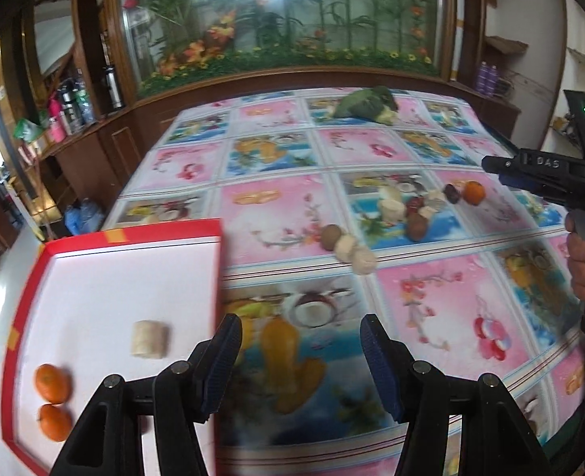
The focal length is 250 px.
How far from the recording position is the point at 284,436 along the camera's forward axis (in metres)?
0.120

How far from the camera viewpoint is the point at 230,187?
0.299 metres

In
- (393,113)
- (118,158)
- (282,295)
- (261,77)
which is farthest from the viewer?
(118,158)

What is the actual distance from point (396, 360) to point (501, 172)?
0.745ft

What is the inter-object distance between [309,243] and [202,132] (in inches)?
14.00

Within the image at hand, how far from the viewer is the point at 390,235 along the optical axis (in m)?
0.229

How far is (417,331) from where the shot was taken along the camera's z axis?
161 mm

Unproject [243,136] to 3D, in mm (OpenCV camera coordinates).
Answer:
(-86, -178, 407)

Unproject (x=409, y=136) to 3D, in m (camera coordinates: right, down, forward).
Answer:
(0.209, -0.186, 0.390)

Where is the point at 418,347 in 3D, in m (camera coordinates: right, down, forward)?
(0.092, 0.079, 0.152)

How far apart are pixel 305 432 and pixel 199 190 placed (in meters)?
0.288

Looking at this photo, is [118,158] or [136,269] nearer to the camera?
[136,269]

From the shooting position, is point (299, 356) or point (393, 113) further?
point (393, 113)

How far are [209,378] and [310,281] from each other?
0.138m

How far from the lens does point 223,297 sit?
0.640 feet

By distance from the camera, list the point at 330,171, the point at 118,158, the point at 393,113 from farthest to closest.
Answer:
1. the point at 118,158
2. the point at 393,113
3. the point at 330,171

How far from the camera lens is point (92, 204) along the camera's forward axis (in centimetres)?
114.3

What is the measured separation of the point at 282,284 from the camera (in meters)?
0.200

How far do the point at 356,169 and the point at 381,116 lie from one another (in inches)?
7.70

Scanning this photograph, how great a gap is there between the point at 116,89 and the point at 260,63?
0.848 meters

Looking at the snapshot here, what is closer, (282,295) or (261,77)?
(282,295)

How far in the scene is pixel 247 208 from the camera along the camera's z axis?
0.884ft

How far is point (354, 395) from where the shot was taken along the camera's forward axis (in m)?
0.135
